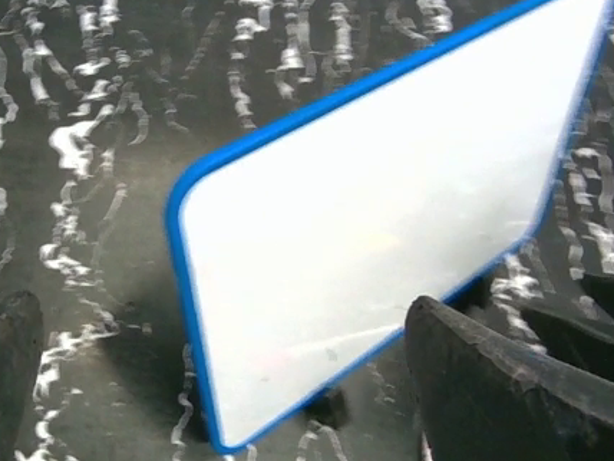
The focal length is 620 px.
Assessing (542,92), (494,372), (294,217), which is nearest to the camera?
(494,372)

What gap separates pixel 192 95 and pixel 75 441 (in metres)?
0.25

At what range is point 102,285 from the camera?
381 millimetres

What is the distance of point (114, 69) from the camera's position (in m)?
0.43

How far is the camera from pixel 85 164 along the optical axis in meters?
0.40

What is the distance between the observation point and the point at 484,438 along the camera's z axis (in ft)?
0.36

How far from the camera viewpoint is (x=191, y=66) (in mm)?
454

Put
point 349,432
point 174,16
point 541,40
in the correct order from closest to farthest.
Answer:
1. point 541,40
2. point 349,432
3. point 174,16

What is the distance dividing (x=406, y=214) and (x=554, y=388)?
0.25 m

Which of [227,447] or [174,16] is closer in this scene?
[227,447]

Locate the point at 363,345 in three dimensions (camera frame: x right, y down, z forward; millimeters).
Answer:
(34, 73, 400)

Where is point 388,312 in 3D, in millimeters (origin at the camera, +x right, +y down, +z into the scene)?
(49, 51, 398)

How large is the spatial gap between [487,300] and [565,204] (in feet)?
0.42

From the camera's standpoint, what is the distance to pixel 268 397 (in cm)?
35.2

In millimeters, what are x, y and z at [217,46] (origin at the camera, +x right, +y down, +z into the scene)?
(-69, -140, 468)

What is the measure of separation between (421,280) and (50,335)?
0.23 metres

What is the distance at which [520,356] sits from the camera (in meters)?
0.11

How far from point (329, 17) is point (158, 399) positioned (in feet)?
1.09

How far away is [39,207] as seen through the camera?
0.38 m

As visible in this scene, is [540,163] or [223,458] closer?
[223,458]

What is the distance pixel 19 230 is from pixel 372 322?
0.23 metres

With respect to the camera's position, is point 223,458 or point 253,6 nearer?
point 223,458

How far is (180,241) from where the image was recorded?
0.770 ft
